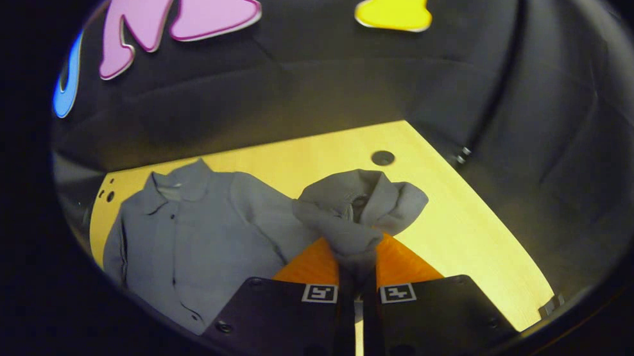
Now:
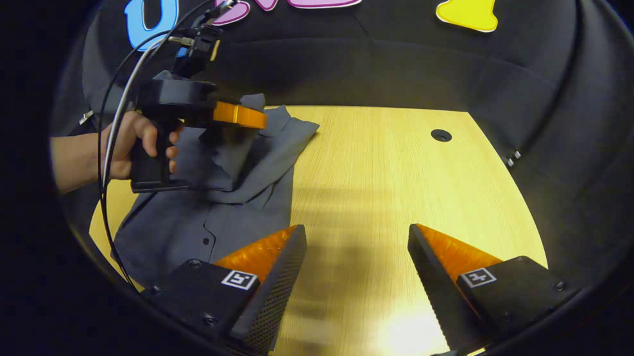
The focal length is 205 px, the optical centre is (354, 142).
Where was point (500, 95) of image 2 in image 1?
[439, 96]
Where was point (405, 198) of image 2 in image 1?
hidden
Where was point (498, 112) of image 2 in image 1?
[439, 114]
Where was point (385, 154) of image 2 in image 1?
hidden
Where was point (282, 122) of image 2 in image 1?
[204, 181]
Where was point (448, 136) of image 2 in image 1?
[390, 157]
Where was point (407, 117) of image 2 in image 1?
[341, 144]
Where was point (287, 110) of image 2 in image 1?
[206, 162]
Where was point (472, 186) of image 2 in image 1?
[435, 212]
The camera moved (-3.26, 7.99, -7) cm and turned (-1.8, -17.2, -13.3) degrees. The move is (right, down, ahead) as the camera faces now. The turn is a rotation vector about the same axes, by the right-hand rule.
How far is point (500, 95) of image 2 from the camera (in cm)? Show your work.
Match in image 1: (439, 96)
Lens distortion: too large to triangulate
Estimated depth ~ 52.3 cm
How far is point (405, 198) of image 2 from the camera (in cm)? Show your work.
Match in image 1: hidden, so can't triangulate
Estimated depth ~ 33.3 cm
